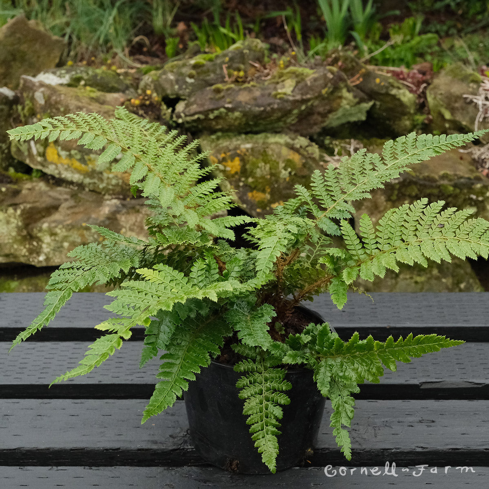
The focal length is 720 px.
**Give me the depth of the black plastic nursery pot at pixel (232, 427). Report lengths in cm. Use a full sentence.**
Looking through the camera, the black plastic nursery pot at pixel (232, 427) is about 78.5cm away.

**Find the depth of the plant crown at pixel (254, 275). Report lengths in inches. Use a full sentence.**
In camera coordinates, the plant crown at pixel (254, 275) has a depth of 30.5in.

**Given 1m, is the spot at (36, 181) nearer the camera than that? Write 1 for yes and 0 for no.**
0

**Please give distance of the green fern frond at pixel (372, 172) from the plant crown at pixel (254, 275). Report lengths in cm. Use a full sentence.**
The estimated distance from the plant crown at pixel (254, 275) to the green fern frond at pixel (372, 172) is 16.7cm.

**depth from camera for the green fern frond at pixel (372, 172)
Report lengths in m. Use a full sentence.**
The distance from the camera to the green fern frond at pixel (372, 172) is 0.771m.

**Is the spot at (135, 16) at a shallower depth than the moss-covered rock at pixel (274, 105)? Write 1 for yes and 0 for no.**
0

